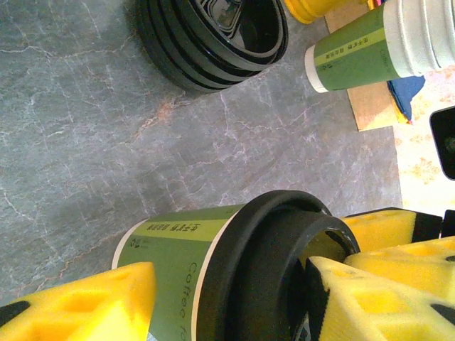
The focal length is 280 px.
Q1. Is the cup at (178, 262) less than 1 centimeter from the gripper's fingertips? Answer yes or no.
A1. No

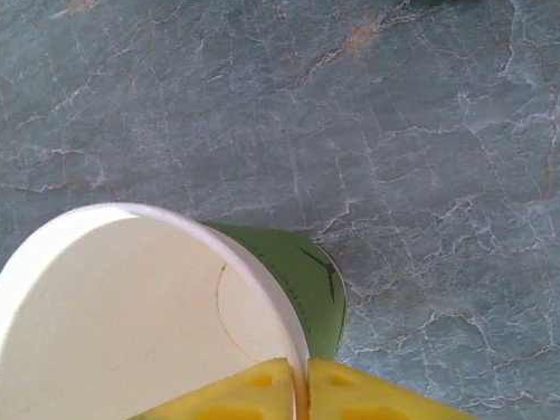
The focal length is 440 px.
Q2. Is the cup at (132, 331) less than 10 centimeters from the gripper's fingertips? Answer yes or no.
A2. Yes

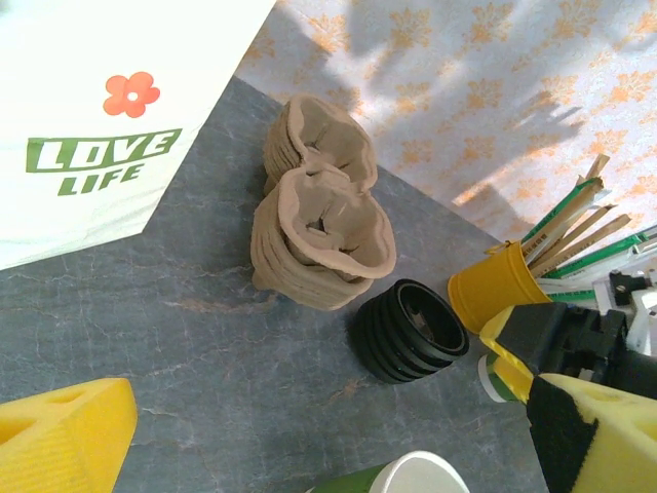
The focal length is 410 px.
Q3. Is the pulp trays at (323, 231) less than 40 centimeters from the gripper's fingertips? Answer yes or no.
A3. Yes

